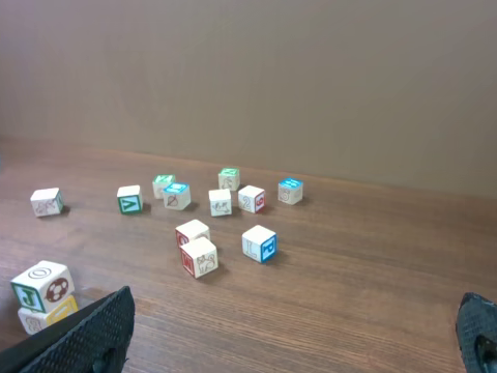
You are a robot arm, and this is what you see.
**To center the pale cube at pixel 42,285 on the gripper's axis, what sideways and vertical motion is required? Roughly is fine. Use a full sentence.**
The sideways and vertical offset from the gripper's axis to the pale cube at pixel 42,285 is 21 centimeters to the left and 12 centimeters down.

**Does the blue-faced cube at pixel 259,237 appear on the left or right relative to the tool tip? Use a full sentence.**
Relative to the gripper, the blue-faced cube at pixel 259,237 is on the left.

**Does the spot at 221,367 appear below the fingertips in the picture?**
Yes.

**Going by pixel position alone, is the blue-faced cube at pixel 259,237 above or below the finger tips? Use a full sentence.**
In the image, the blue-faced cube at pixel 259,237 is above the finger tips.

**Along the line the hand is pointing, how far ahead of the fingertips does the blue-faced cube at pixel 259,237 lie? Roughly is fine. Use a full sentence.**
The gripper's remaining advance to be level with the blue-faced cube at pixel 259,237 is 27 centimeters.

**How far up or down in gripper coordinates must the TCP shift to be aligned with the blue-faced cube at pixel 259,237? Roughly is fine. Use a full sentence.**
The gripper's vertical error to the blue-faced cube at pixel 259,237, expressed in its own frame, is 15 centimeters down.

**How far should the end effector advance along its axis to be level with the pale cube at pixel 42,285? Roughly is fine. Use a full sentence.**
Only counting the approach direction, the pale cube at pixel 42,285 is forward of the fingertip plane by 14 centimeters.

